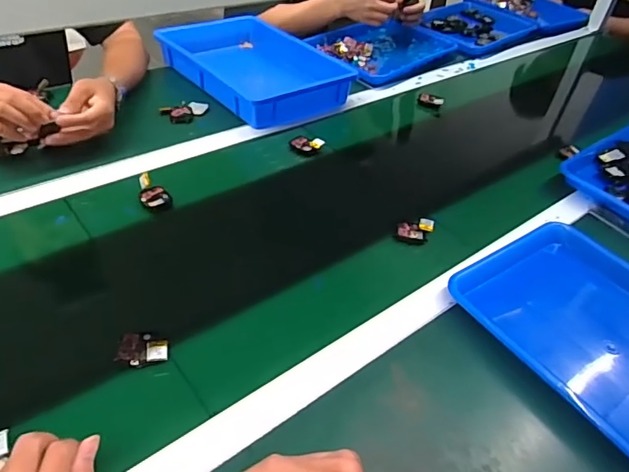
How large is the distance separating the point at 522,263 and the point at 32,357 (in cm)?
100.1

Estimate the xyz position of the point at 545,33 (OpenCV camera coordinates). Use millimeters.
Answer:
(634, -557, 1345)

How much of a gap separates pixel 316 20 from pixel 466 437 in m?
0.948

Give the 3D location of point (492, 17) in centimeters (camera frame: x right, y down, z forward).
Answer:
(50.2, -61.7, 138.2)

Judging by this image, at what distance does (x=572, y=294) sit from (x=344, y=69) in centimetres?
55.5

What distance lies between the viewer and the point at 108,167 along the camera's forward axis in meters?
0.720

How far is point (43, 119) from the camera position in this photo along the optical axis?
0.675 meters

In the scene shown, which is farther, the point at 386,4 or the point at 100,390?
the point at 386,4

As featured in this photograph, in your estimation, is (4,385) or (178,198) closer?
(178,198)

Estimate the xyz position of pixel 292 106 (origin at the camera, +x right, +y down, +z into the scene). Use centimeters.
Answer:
(-3.9, -22.7, 86.0)

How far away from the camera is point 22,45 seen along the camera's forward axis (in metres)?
0.883

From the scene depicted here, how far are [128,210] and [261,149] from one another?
0.240 m

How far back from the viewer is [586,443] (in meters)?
0.487

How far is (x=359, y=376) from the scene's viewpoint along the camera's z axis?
1.629 feet

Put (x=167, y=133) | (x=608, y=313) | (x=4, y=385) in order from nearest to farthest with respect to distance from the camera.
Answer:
(x=608, y=313)
(x=167, y=133)
(x=4, y=385)

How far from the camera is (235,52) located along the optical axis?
1.106 metres

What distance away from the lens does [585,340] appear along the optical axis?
22.28 inches

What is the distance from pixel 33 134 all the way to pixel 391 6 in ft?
2.567

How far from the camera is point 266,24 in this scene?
108.3 cm

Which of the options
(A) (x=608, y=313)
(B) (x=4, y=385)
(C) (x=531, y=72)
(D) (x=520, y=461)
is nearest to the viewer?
(D) (x=520, y=461)

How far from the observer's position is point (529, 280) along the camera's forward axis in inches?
24.90

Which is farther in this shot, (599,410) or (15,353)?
(15,353)

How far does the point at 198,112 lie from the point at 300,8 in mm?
399
